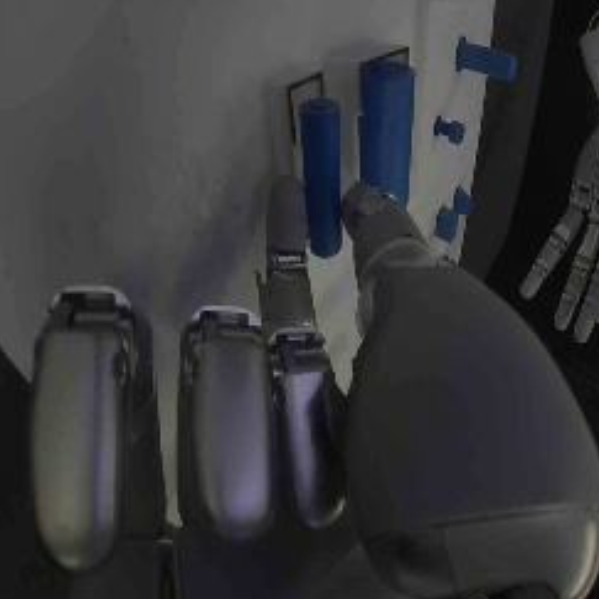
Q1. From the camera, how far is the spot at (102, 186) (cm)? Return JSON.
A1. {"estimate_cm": 9.0}

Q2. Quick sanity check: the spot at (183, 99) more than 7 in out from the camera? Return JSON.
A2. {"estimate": false}

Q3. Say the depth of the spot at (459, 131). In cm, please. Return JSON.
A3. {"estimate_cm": 19.9}

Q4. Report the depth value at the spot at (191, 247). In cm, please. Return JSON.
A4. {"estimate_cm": 12.2}

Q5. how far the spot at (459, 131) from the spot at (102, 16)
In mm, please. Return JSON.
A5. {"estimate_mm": 211}

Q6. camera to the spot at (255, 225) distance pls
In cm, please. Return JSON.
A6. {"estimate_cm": 14.1}

